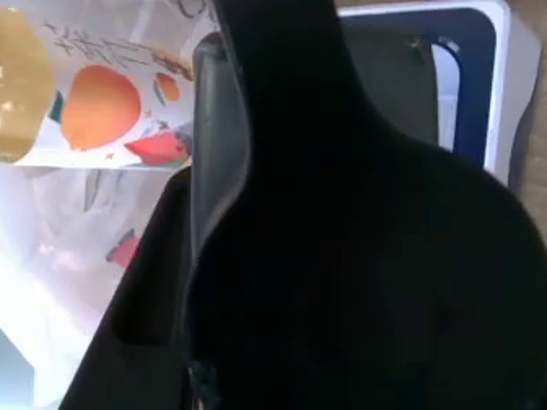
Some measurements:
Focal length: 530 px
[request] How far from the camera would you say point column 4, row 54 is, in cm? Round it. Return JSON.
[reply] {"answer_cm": 21}
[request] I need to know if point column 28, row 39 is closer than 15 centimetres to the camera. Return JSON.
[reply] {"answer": false}
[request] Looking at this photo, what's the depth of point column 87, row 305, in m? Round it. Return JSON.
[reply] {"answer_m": 0.33}
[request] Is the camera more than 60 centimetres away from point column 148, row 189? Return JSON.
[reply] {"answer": false}
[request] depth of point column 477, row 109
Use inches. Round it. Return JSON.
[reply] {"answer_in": 7}
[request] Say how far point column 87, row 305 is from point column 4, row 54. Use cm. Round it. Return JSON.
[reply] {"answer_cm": 17}
